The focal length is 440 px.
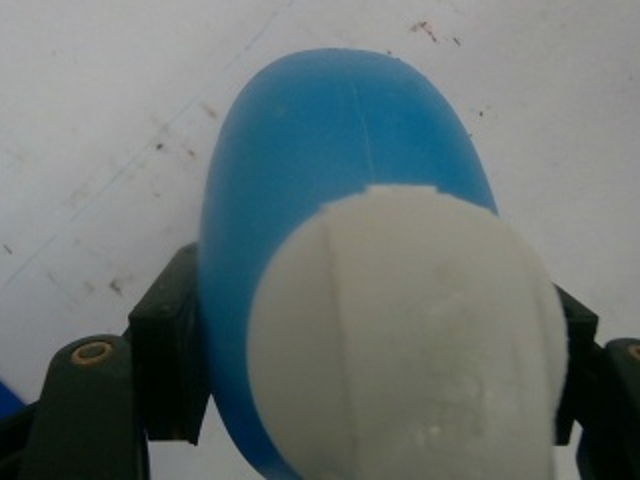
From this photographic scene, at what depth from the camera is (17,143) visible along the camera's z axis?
214 millimetres

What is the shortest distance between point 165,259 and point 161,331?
161 millimetres

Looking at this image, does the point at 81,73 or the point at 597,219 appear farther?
the point at 597,219

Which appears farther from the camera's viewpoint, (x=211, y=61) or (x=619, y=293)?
(x=619, y=293)

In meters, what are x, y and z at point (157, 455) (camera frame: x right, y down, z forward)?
(-0.086, 0.113, 0.223)

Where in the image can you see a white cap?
(411, 339)

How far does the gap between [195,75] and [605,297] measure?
25.5cm

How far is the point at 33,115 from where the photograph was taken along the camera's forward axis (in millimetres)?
215

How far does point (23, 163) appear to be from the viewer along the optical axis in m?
0.215

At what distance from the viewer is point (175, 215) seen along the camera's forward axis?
0.223 m

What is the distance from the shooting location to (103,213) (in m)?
0.219

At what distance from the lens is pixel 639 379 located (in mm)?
65

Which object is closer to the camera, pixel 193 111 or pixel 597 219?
pixel 193 111

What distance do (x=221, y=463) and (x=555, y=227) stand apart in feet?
0.729

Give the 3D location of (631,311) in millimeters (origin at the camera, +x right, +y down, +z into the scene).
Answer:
(174, 40, 251)

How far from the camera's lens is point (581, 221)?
247 mm

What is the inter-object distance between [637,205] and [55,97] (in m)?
0.320

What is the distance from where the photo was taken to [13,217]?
214 mm
